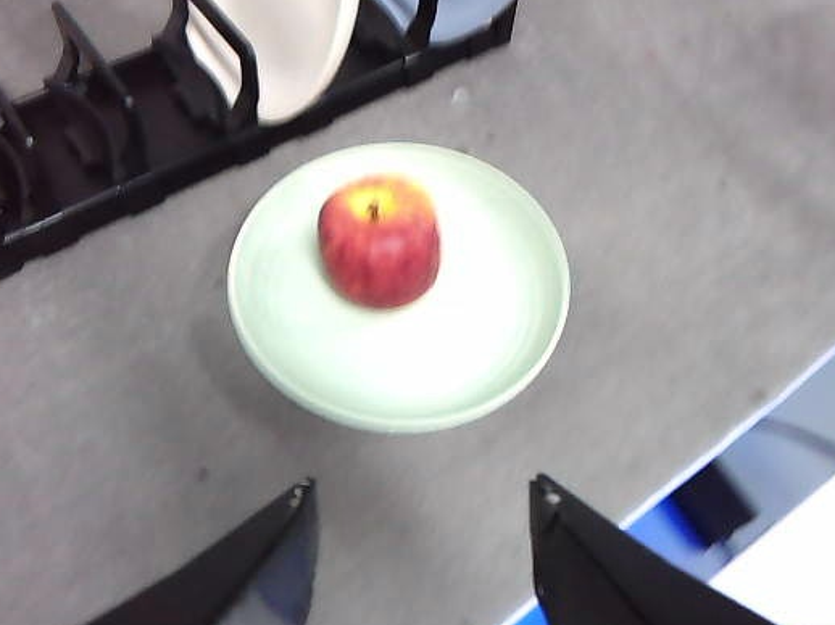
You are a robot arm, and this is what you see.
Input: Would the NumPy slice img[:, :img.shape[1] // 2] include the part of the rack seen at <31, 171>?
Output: yes
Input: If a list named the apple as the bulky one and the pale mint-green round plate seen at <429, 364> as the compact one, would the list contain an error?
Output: yes
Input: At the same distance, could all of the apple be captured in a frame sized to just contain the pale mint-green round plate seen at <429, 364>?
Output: yes
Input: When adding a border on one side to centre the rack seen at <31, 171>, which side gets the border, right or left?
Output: left
